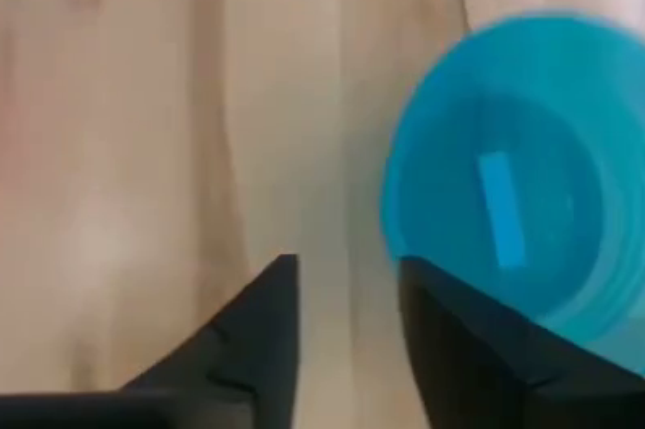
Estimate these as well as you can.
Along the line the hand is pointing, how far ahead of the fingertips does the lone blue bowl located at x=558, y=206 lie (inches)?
Around 4.3in
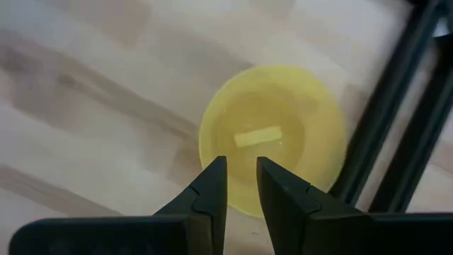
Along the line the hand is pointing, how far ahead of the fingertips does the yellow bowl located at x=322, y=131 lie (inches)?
Around 4.3in
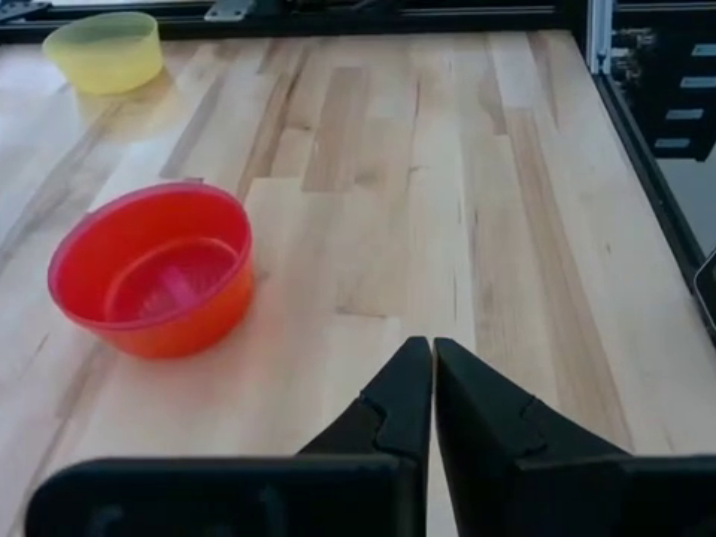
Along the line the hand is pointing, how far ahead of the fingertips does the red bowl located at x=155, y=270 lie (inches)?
Around 9.7in
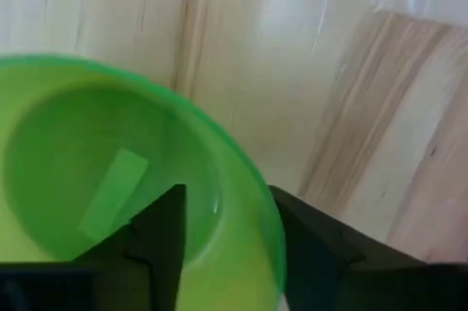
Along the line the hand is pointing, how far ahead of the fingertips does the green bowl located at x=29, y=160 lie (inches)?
Around 1.1in
